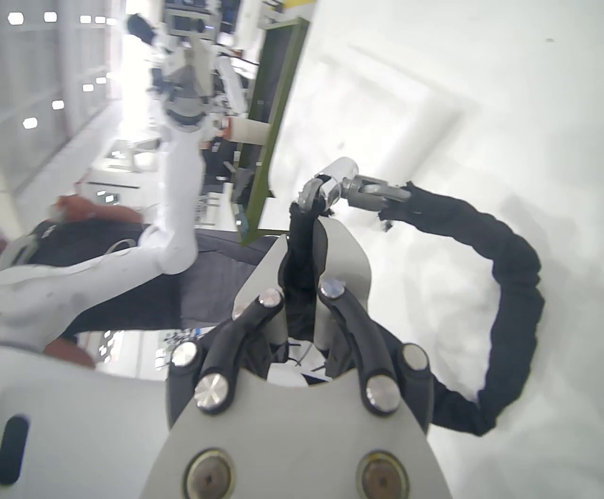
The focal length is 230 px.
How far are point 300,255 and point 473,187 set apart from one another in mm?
183

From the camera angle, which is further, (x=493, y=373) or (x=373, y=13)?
(x=373, y=13)

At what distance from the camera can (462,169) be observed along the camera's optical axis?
0.20 m

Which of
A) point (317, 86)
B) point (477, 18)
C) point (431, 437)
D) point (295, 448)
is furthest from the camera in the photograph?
point (317, 86)

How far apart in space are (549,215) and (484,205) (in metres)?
0.04

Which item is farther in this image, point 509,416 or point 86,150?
point 86,150

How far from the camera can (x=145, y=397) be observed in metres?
0.33

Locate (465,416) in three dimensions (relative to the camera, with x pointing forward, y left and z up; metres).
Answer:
(0.167, -0.130, -0.139)

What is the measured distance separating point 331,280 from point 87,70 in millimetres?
7968

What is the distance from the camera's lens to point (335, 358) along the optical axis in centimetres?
8.0

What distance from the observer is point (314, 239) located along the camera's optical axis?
0.353ft

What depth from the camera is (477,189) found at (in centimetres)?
19.2

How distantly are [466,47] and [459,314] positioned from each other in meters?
0.25

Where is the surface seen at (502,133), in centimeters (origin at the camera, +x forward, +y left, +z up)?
(17.5, -16.5, 8.8)

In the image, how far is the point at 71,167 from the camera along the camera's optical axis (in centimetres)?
460.9

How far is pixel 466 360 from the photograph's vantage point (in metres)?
0.19

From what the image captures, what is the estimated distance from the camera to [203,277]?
30.02 inches

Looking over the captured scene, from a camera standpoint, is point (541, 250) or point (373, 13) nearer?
point (541, 250)

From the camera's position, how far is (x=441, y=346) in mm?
215

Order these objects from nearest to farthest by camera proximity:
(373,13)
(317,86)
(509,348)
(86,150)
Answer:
(509,348)
(373,13)
(317,86)
(86,150)

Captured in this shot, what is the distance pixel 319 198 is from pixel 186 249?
52.9cm

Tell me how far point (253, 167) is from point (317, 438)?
3.114 feet

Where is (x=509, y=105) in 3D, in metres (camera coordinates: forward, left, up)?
(0.169, -0.168, 0.109)
